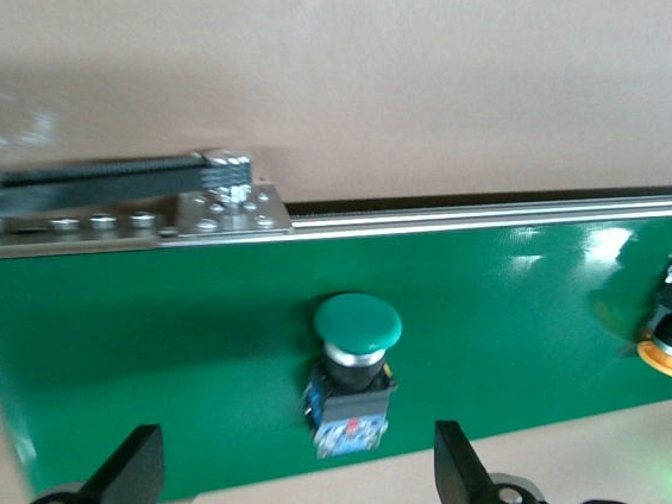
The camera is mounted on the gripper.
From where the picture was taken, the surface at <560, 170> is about 31 centimeters away.
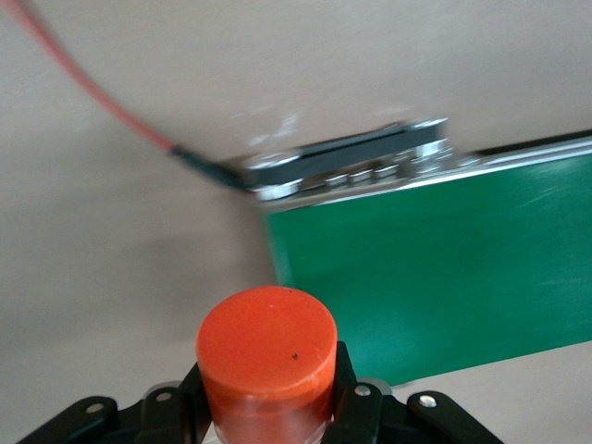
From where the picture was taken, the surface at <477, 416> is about 40 centimeters away.
